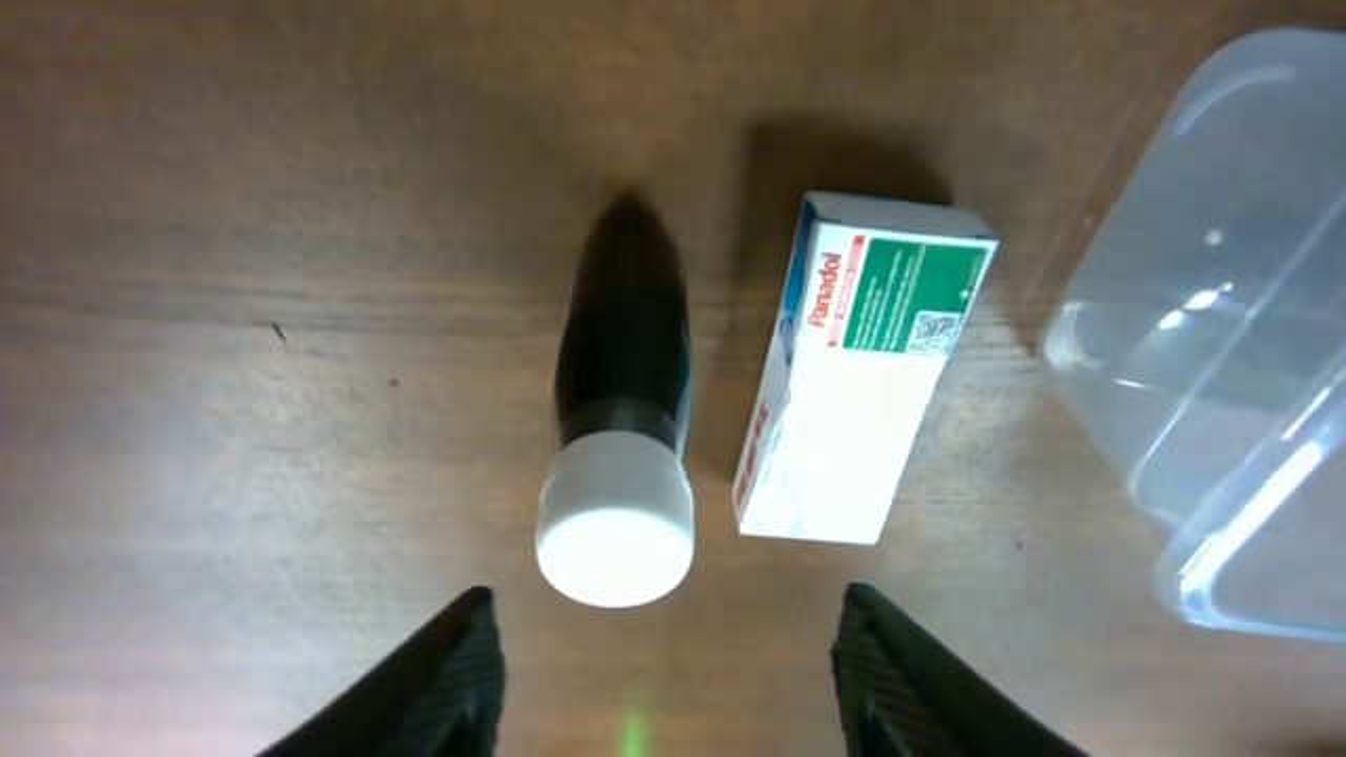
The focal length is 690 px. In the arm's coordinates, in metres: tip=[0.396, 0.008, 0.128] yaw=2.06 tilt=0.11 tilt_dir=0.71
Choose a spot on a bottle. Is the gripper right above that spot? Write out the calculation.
Bottle: pixel (621, 411)
Going straight down, the gripper lands at: (664, 386)
Gap right in the picture ≈ -0.009 m
Gap up in the picture ≈ -0.002 m
Picture right, in the arm's axes = (cos(yaw), sin(yaw)) = (cos(2.06), sin(2.06)) = (-0.470, 0.883)
Picture up, in the arm's axes = (-sin(yaw), cos(yaw)) = (-0.883, -0.470)
Move = gap right * picture right + gap up * picture up = -0.009 * (-0.470, 0.883) + (-0.002) * (-0.883, -0.470) = (0.006, -0.007) m
Goal = tip + move = (0.396, 0.008) + (0.006, -0.007) = (0.402, 0.001) m
Distance to move = sqrt(0.006^2 + (-0.007)^2) = 0.009 m
Lined up (within 0.02 m)? 0.009 < 0.02, so yes
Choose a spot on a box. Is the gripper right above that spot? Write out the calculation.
Box: pixel (863, 362)
Going straight down, the gripper lands at: (664, 386)
Gap right in the picture ≈ 0.059 m
Gap up in the picture ≈ -0.023 m (as if seen from straight overhead; perspective puts the point's pixel above the landing spot)
Picture right, in the arm's axes = (cos(yaw), sin(yaw)) = (cos(2.06), sin(2.06)) = (-0.470, 0.883)
Picture up, in the arm's axes = (-sin(yaw), cos(yaw)) = (-0.883, -0.470)
Move = gap right * picture right + gap up * picture up = 0.059 * (-0.470, 0.883) + (-0.023) * (-0.883, -0.470) = (-0.007, 0.063) m
Goal = tip + move = (0.396, 0.008) + (-0.007, 0.063) = (0.389, 0.071) m
Distance to move = sqrt((-0.007)^2 + 0.063^2) = 0.063 m
Lined up (within 0.02 m)? 0.063 >= 0.02, so no
